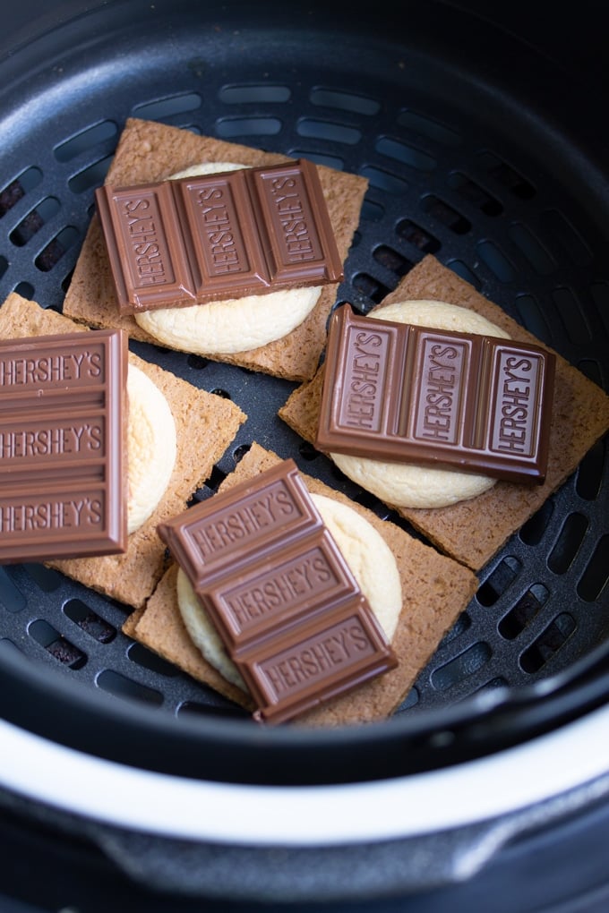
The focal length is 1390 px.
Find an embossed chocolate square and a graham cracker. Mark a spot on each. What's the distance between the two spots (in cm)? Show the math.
Embossed chocolate square: pixel (278, 593), depth ≈ 32.2 cm
Graham cracker: pixel (411, 637), depth ≈ 33.4 cm
Offset in the image plane ≈ 3.4 cm
Depth offset = 33.4 - 32.2 = 1.2 cm
Straight-line distance = sqrt(offset in the image plane^2 + depth offset^2) = sqrt(3.4^2 + 1.2^2) = 3.6 cm
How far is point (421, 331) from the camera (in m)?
0.34
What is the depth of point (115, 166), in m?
0.36
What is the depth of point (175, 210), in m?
0.35
